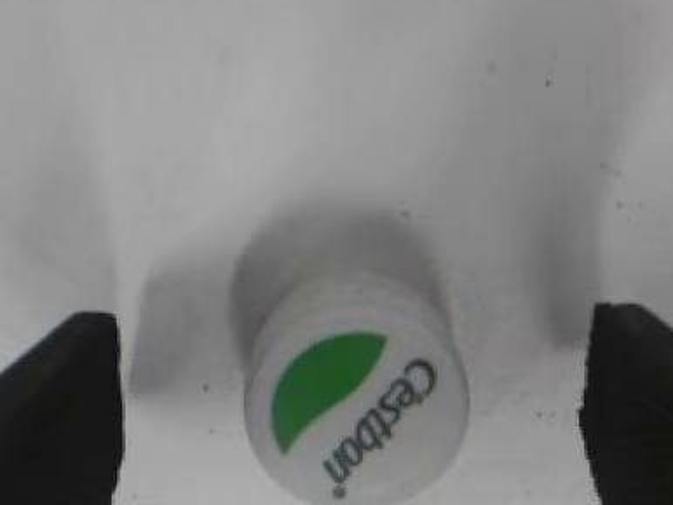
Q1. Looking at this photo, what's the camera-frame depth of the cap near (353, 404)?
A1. 114mm

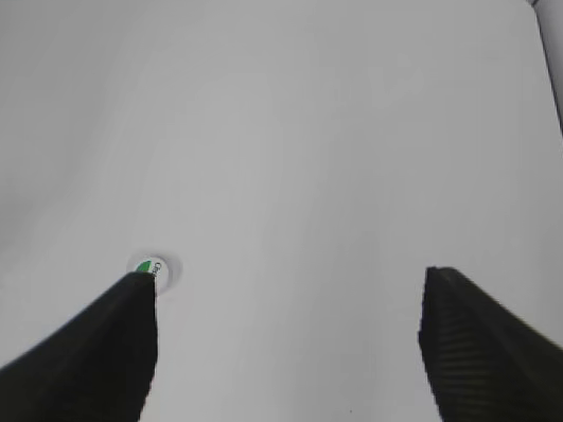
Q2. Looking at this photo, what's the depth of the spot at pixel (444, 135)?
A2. 481mm

